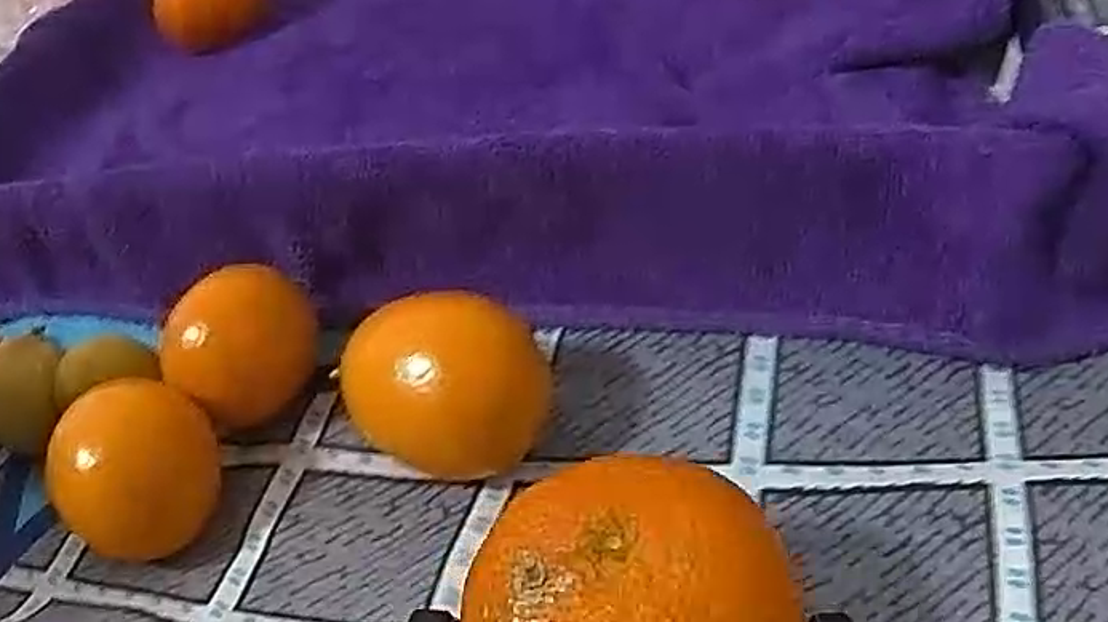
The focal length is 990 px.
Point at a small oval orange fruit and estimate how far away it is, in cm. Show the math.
Position in the image: (446, 378)
Edges: (444, 291), (444, 478)
Size in the image = 478 - 291 = 187 px
Actual size ≈ 3.1 cm
Distance from the camera = focal length * actual size / size in the image = 990 * 3.1 / 187 = 16.4 cm
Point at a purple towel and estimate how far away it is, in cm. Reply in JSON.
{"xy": [509, 82], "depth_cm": 25.7}
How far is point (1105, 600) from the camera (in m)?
0.13
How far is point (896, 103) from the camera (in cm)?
21.5
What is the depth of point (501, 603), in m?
0.10
